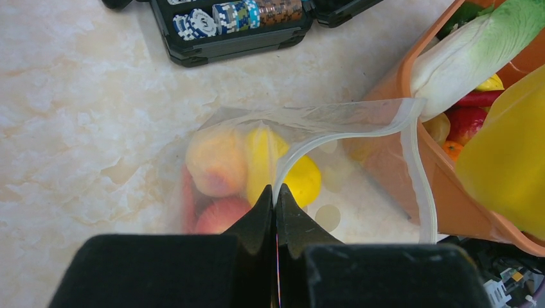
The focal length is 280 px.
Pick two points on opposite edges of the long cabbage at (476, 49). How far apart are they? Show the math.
Real size: about 6.9 cm
Opposite edges: (460, 27), (493, 74)
Size in the image = sqrt((493 - 460)^2 + (74 - 27)^2) = 57 px
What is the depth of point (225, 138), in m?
0.27
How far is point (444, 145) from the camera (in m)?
0.38
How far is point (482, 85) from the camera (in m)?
0.41
